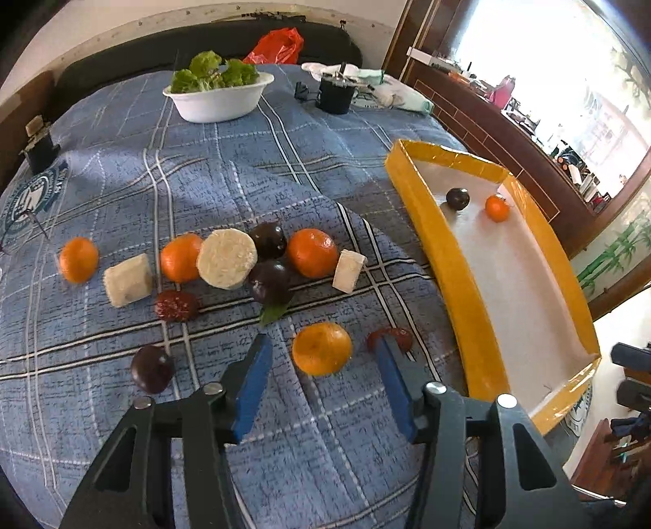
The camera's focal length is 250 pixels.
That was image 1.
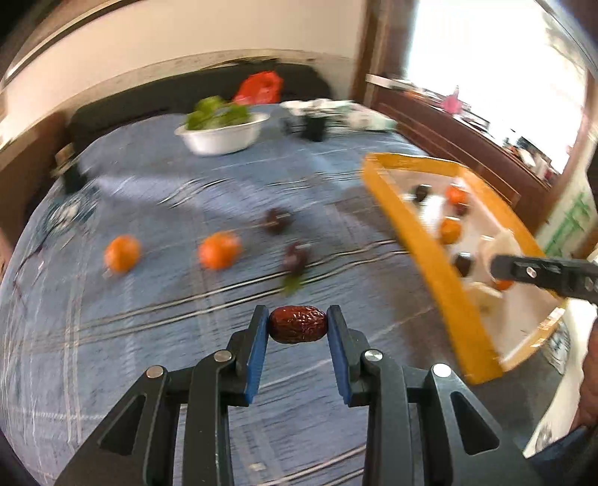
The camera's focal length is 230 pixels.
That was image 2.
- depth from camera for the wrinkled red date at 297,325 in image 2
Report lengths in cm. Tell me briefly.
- I'd say 10.9 centimeters.
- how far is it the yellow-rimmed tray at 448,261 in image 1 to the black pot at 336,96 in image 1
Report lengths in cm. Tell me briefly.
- Around 31.2 centimeters.
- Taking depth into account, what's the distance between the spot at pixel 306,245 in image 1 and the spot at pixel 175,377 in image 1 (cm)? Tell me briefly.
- ~12.2 centimeters
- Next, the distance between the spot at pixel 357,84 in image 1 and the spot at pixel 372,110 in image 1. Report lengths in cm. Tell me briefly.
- 7.6 centimeters or so.
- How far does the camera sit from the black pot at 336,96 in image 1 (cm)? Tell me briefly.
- I'd estimate 31.9 centimeters.
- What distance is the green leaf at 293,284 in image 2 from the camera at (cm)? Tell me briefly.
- 19.9 centimeters from the camera.
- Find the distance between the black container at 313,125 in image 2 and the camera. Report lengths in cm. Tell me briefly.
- The camera is 40.0 centimeters from the black container at 313,125 in image 2.
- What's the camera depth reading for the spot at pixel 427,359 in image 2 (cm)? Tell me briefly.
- The depth is 15.2 centimeters.
